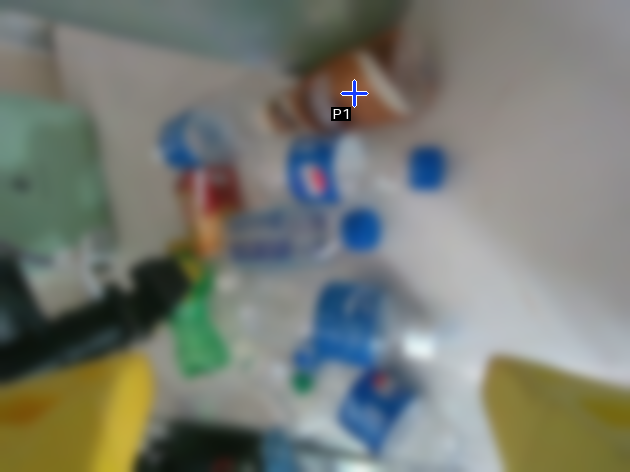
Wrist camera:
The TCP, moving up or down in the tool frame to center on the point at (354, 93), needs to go 1.6 in up.
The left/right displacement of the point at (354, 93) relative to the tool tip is 1.0 in to the right.
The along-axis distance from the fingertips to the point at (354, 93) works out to 8.3 in.
